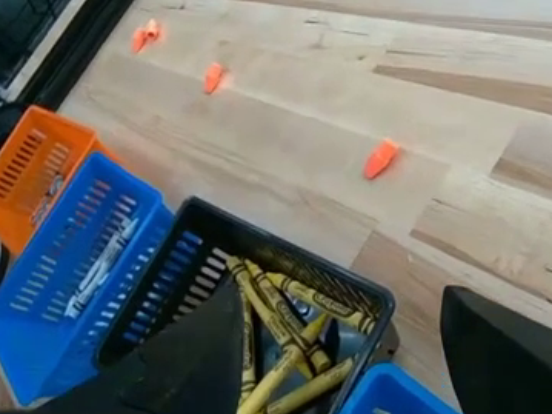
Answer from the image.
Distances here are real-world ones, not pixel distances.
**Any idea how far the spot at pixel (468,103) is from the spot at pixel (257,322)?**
7.1 in

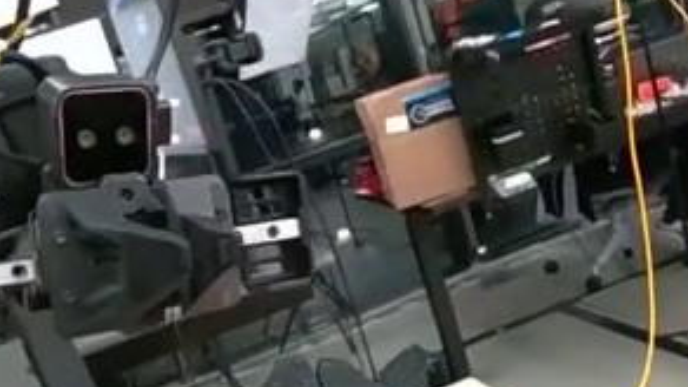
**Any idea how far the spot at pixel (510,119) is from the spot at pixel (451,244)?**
67.7 in

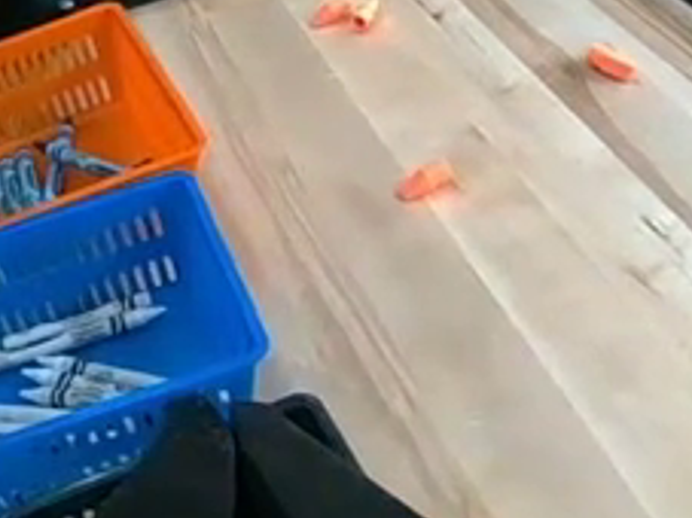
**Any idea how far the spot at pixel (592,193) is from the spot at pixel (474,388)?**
4.8 in

